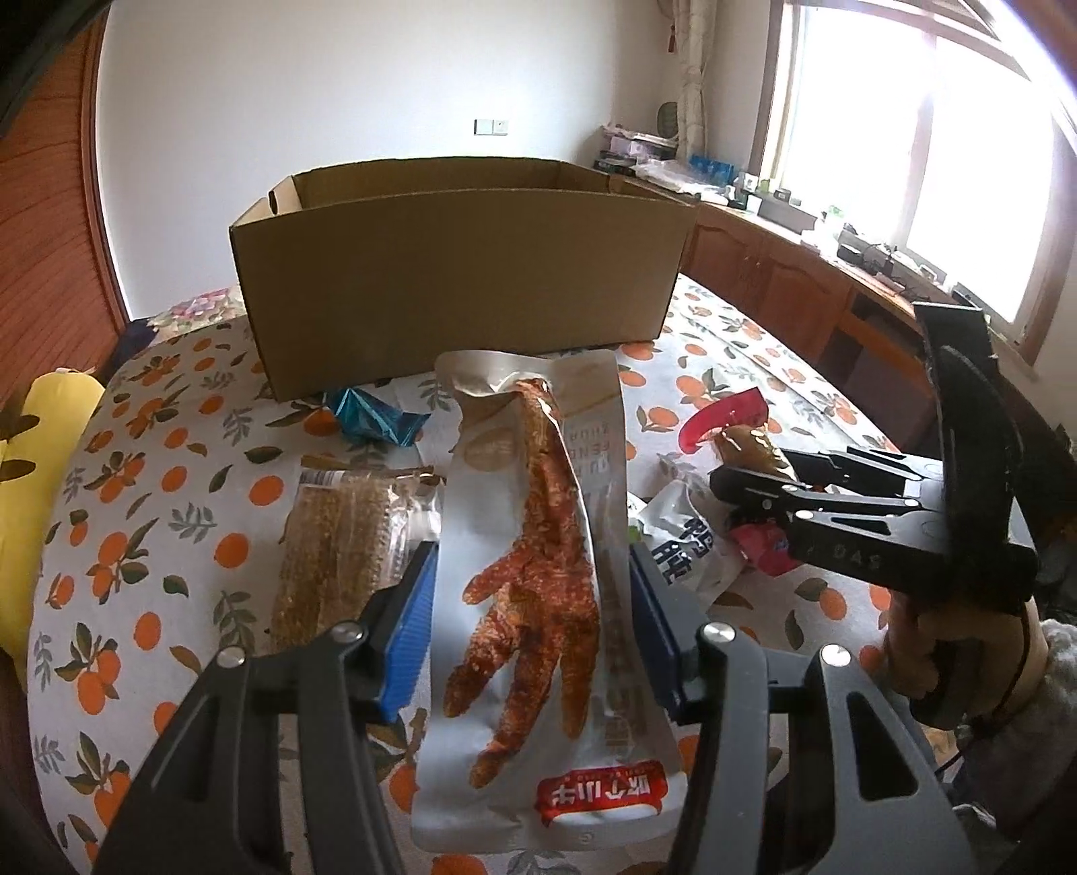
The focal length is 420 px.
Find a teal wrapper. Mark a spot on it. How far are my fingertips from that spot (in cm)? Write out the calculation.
Where the fingertips would meet: at (534, 554), depth ≈ 13.1 cm
Teal wrapper: at (364, 417), depth ≈ 20.8 cm
Ahead = object depth - fingertip depth = 20.8 - 13.1 = 7.7 cm
Right of the fingertips ≈ -9.1 cm
Down from the fingertips ≈ -5.0 cm
Total distance = sqrt(ahead^2 + right^2 + down^2) = sqrt(7.7^2 + (-9.1)^2 + (-5.0)^2) = 12.9 cm
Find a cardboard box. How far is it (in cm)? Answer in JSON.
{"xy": [371, 268], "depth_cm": 20.0}
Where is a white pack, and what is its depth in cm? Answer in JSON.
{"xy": [547, 748], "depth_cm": 8.2}
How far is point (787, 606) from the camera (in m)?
0.167
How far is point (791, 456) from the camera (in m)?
0.205
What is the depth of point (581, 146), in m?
1.762
